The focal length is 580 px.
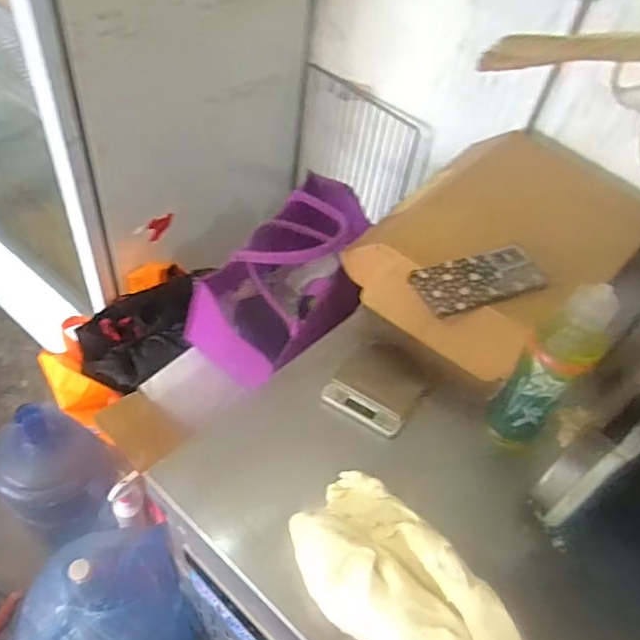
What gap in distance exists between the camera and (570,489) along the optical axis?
0.591 m

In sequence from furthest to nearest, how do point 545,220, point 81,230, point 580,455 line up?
1. point 81,230
2. point 545,220
3. point 580,455

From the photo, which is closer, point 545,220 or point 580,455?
point 580,455

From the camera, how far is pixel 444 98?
1098mm

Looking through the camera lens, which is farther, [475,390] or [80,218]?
[80,218]

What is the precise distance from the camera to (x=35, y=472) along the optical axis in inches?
42.68

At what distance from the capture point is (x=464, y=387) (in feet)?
2.430

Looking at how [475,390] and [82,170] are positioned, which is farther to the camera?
[82,170]

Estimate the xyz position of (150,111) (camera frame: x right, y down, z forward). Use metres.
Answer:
(-0.290, -0.339, 1.019)

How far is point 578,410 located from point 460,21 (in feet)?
2.115

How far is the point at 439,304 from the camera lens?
2.425ft

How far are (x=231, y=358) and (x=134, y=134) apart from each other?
0.434m

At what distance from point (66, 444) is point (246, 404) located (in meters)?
0.636

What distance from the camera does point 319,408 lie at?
721mm

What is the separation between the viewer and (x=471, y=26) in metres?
1.006

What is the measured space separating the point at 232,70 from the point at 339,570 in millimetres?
919

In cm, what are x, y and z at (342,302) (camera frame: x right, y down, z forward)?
(2.8, -1.6, 84.7)

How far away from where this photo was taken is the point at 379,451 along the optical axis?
0.699 meters

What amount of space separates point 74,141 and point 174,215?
0.288 meters

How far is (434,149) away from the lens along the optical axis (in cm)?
115.5

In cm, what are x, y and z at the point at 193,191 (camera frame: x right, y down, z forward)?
(-26.1, -24.6, 120.5)

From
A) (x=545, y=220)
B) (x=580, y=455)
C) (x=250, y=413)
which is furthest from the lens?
(x=545, y=220)

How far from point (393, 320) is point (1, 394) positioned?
133.1cm
